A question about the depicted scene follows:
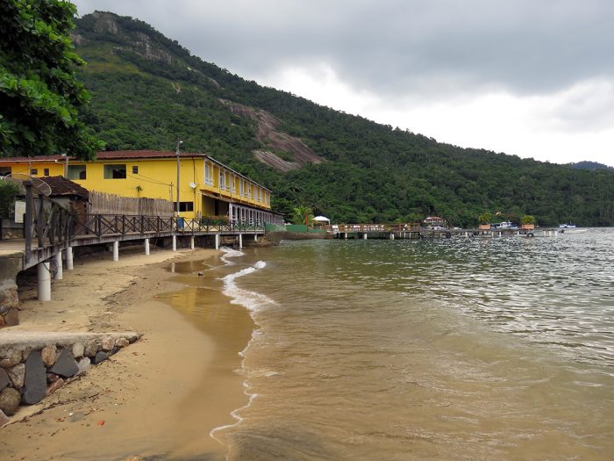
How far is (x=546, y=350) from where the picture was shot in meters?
7.18

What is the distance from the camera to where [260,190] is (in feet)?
201

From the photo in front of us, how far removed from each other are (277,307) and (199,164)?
1080 inches

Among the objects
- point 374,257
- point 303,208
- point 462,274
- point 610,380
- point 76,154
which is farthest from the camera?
point 303,208

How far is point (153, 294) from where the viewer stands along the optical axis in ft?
37.4

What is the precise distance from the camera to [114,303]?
9516 millimetres

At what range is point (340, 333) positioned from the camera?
320 inches

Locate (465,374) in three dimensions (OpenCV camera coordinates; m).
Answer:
(2.48, 2.26, 6.00)

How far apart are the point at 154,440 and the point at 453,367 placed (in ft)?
15.2

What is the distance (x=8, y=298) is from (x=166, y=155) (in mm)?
30537

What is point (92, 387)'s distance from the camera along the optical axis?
4938 mm

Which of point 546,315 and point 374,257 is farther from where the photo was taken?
point 374,257

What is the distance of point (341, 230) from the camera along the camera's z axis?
221 ft

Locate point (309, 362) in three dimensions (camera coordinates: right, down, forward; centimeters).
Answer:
(4, 220, 639)

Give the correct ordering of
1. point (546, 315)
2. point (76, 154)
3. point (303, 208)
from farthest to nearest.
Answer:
1. point (303, 208)
2. point (546, 315)
3. point (76, 154)

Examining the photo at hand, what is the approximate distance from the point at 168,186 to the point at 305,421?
33.8 metres

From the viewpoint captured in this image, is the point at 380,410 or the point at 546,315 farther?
the point at 546,315

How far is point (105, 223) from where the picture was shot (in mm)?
17672

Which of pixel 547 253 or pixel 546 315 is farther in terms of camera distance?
pixel 547 253

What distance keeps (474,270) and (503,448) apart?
18218 mm

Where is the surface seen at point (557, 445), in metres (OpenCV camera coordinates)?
(2.68, 2.30, 4.09)

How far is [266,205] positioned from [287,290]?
53326mm

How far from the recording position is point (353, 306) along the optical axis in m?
11.0
